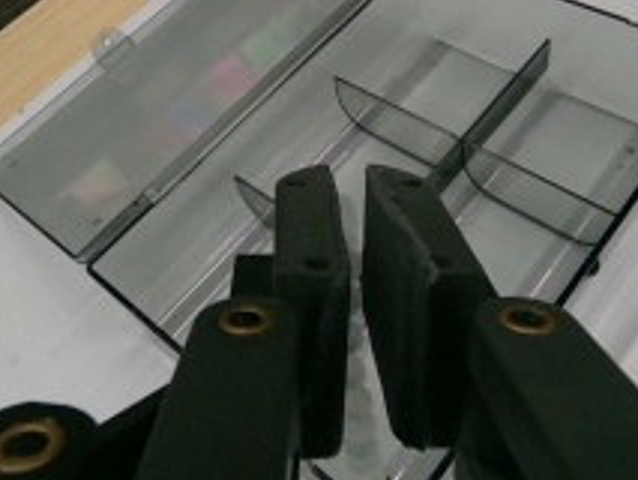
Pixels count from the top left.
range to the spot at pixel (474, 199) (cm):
24.6
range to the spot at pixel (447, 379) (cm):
8.5
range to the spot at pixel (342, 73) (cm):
26.8
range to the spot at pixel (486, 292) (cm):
8.3
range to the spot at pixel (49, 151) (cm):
29.3
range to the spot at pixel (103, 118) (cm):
29.9
